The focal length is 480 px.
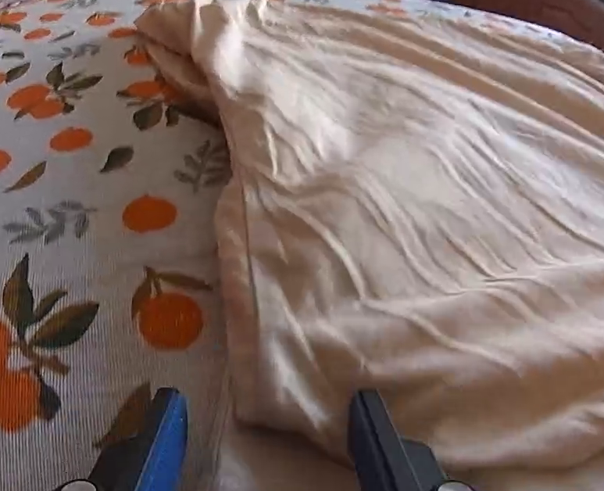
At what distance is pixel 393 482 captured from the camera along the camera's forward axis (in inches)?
3.07

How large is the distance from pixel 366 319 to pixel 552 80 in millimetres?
299

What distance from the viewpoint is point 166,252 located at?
16.3 centimetres

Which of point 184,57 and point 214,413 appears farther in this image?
point 184,57

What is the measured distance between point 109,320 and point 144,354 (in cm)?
1.7

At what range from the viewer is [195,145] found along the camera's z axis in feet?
0.684

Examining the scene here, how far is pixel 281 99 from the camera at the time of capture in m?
0.209

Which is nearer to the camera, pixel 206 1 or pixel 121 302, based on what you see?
pixel 121 302

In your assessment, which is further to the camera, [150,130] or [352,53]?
[352,53]

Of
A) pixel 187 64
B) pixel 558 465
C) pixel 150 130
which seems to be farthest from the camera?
pixel 187 64

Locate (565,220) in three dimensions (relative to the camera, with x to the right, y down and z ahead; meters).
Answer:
(0.121, -0.013, 0.199)

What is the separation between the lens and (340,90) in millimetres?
230

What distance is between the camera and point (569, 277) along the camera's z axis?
0.535 feet

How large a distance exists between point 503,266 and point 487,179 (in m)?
0.054

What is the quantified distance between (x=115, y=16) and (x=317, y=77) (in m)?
0.185

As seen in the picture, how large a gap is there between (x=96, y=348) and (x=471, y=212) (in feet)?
0.468

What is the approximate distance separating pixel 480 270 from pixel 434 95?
13.0cm

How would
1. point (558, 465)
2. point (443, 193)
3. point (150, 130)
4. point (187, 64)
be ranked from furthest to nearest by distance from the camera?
1. point (187, 64)
2. point (150, 130)
3. point (443, 193)
4. point (558, 465)

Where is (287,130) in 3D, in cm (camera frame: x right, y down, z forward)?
(-0.5, -4.6, 19.1)

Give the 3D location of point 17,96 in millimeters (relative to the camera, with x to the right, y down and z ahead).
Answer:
(-153, -85, 223)

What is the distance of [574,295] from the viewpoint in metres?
0.158

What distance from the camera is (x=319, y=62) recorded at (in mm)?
247

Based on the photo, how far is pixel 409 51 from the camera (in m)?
0.284
